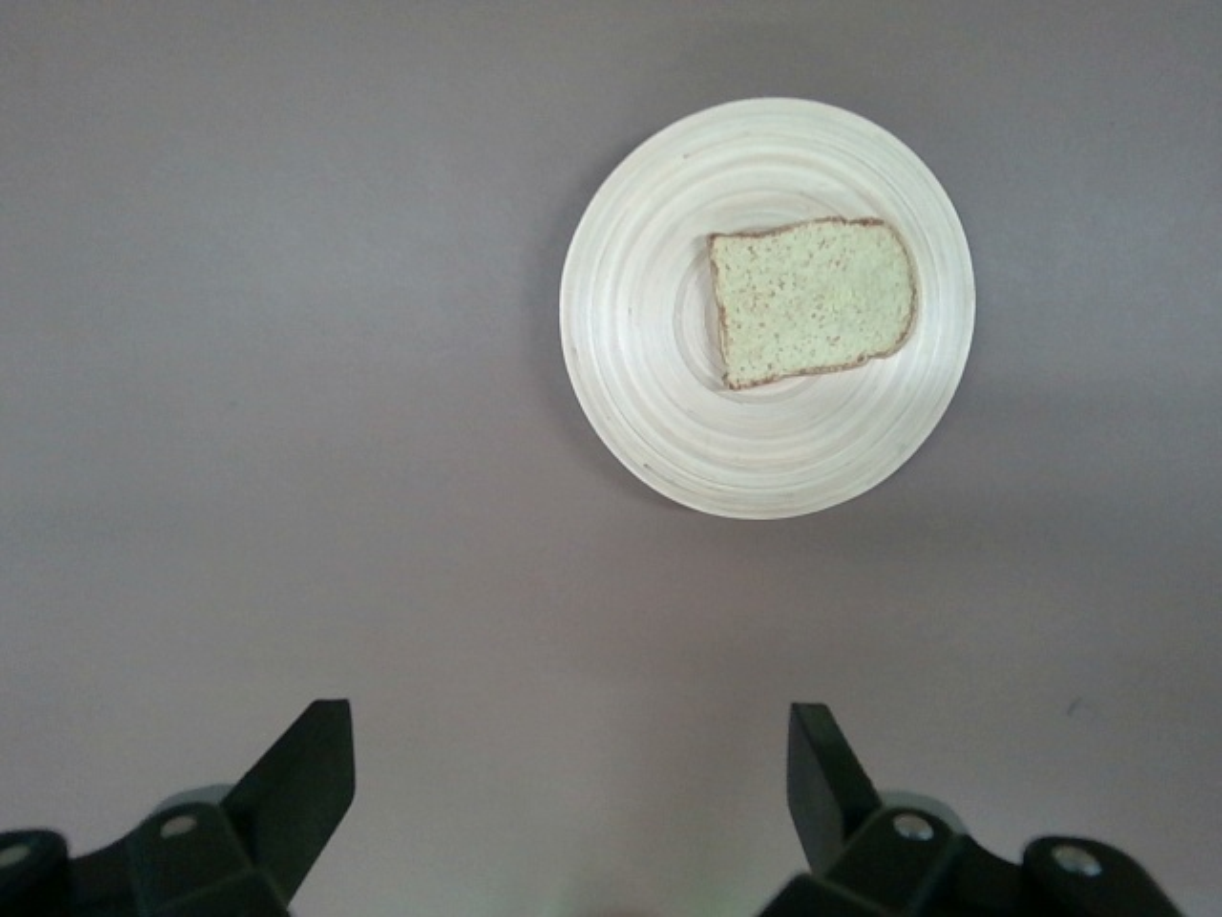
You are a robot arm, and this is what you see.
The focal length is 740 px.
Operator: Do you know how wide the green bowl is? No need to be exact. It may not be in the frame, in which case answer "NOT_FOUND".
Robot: NOT_FOUND
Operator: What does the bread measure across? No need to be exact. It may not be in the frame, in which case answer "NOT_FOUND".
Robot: ~141 mm.
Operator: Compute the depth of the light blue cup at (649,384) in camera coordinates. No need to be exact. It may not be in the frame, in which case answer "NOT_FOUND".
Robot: NOT_FOUND
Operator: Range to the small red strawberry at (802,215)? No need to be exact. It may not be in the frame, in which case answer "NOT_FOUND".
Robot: NOT_FOUND
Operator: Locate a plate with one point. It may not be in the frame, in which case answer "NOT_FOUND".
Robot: (650,383)
